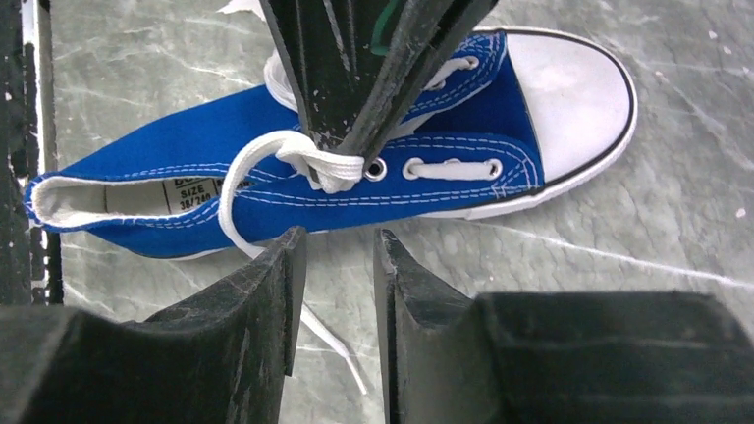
The shoe at [157, 149], left or right of the fingertips, and how much?
[A] left 3.2 in
[B] right 3.2 in
-> A
Forward distance along the approach axis, fingertips to the shoe at [157, 149]?
[A] 1.3 in
[B] 3.0 in
[C] 4.6 in
[D] 2.0 in
-> D
